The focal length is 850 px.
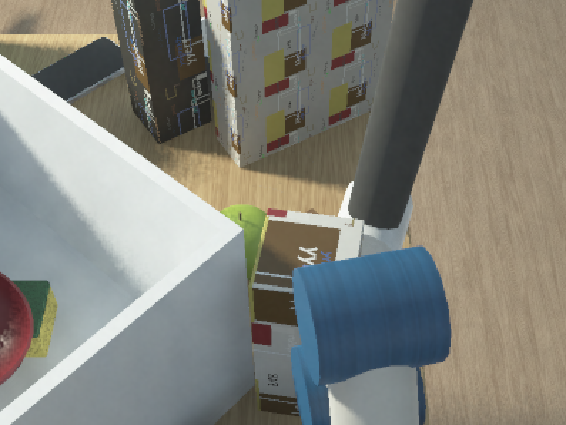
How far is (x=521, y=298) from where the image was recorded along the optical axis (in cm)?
187.2

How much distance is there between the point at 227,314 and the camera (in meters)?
0.639

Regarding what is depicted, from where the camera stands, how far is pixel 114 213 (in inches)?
28.10

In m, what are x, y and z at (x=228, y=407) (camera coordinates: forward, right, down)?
(0.737, -0.047, 0.169)

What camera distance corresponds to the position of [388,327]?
433 mm

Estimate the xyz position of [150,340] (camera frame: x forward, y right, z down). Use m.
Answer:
(0.570, -0.089, 0.086)

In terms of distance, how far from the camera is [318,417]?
504 millimetres

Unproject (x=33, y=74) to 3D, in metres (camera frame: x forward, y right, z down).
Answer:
(1.017, -0.298, -0.164)

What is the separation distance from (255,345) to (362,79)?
388 millimetres

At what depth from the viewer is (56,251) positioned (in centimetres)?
85.1

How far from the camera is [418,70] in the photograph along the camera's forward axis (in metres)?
0.564

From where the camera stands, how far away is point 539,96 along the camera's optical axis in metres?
2.290

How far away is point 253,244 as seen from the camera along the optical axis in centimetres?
78.4
